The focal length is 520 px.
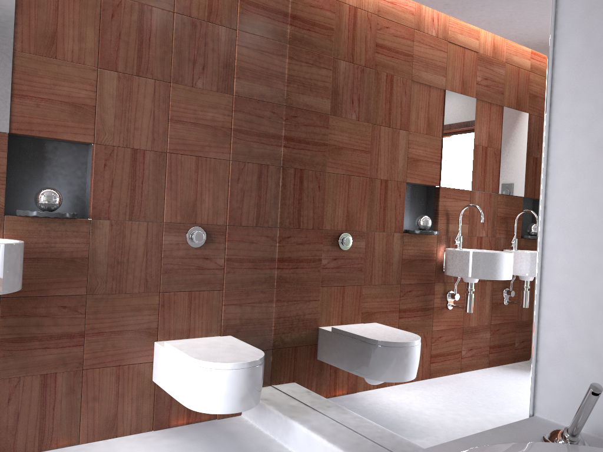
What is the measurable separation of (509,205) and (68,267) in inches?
67.1

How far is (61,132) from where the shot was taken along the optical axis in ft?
6.95

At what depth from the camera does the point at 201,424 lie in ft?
8.18

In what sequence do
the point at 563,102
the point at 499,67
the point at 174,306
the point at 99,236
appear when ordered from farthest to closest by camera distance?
the point at 174,306 → the point at 99,236 → the point at 499,67 → the point at 563,102

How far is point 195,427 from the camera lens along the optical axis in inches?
96.4

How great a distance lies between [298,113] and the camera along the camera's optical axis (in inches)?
103

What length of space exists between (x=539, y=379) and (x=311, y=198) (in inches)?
50.7

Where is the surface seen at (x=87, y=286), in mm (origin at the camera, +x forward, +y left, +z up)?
(2198, 901, -256)

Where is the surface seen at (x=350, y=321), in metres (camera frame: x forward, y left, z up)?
(2.22, -0.21, -0.40)

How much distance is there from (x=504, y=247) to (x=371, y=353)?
2.43ft

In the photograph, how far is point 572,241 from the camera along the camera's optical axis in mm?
1478

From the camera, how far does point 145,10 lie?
90.3 inches

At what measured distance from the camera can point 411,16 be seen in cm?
199

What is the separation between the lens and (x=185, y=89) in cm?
241

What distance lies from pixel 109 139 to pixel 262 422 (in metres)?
1.46

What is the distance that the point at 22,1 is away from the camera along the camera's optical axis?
6.64 ft

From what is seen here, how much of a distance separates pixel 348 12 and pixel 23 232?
5.39ft

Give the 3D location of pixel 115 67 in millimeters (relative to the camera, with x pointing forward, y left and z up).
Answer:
(2229, 796, 675)

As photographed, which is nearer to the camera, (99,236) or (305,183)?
(99,236)

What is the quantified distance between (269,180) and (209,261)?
0.51 meters

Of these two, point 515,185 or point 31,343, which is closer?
point 515,185

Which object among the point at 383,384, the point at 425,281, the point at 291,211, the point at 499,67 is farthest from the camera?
the point at 291,211

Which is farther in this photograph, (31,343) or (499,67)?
(31,343)
